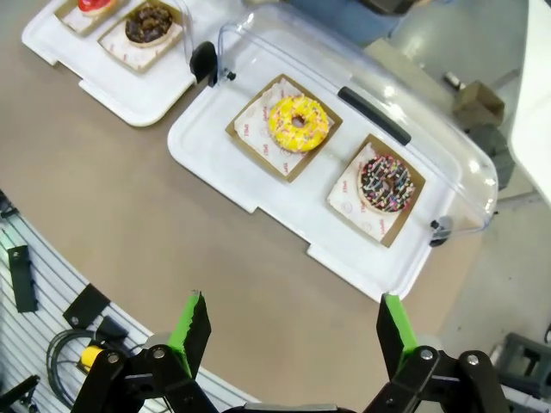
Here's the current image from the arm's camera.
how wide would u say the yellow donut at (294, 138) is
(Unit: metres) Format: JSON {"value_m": 0.093}
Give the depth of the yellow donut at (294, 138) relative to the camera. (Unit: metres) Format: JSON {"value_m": 0.466}
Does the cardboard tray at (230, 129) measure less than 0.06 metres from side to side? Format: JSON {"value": false}
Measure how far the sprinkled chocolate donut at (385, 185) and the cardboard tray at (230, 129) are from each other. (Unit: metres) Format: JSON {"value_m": 0.263}
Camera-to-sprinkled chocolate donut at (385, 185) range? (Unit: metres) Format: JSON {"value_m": 0.491}
